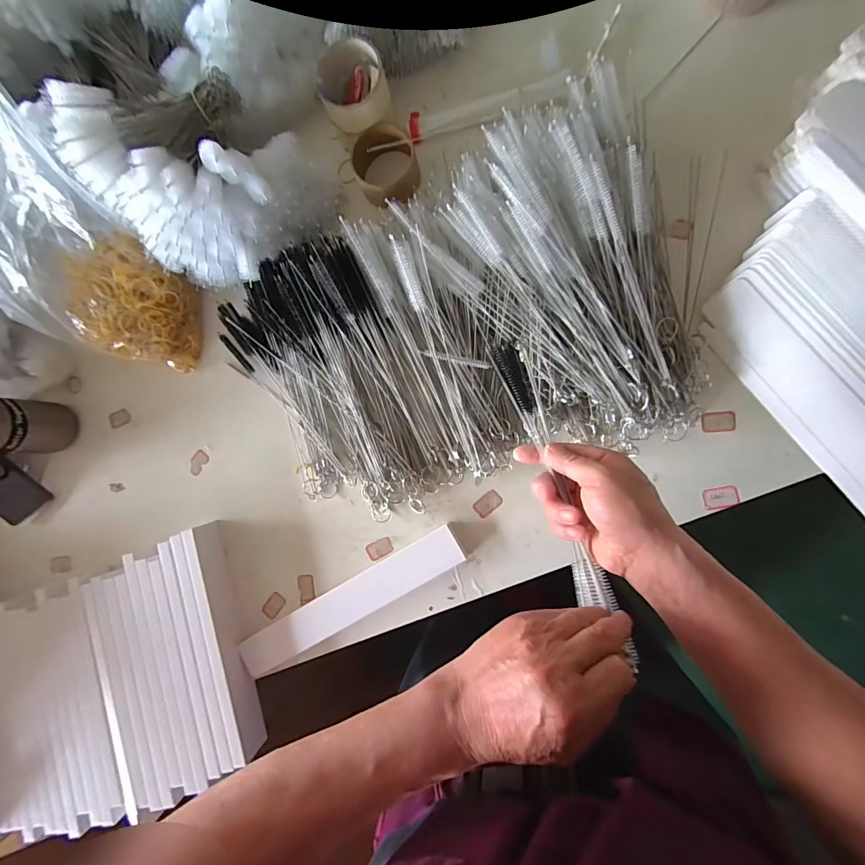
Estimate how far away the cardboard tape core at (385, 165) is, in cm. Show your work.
Edges: (383, 123), (383, 207)
True span ≈ 10.9 cm
Span in the image = 207 - 123 = 84 px
Focal length ≈ 400 px
Depth = focal length * true span / span in the image = 400 * 10.9 / 84 = 51.9 cm
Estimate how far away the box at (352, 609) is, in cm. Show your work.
Edges: (244, 664), (457, 541)
True span ≈ 32.7 cm
Span in the image = sqrt((457 - 244)^2 + (664 - 541)^2) = 246 px
Depth = focal length * true span / span in the image = 400 * 32.7 / 246 = 53.2 cm
